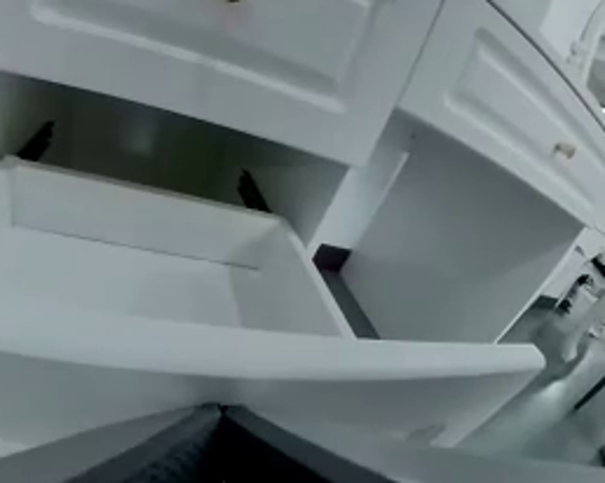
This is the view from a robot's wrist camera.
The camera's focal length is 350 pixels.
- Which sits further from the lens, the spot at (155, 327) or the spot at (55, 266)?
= spot at (55, 266)
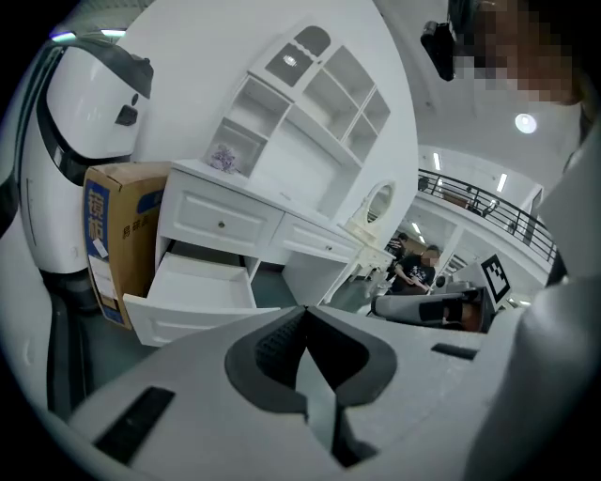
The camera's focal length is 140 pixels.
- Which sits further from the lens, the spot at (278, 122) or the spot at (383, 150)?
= spot at (383, 150)
